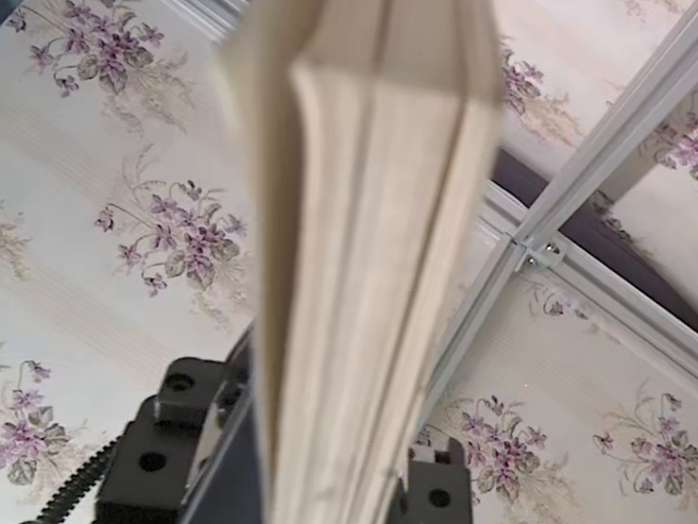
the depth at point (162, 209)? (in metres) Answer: 0.796m
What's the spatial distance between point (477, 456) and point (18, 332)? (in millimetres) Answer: 464mm
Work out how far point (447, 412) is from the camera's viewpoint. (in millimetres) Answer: 755mm
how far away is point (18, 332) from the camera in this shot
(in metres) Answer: 0.762m
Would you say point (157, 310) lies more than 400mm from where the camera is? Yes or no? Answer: yes
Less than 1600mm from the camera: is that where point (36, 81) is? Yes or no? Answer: yes
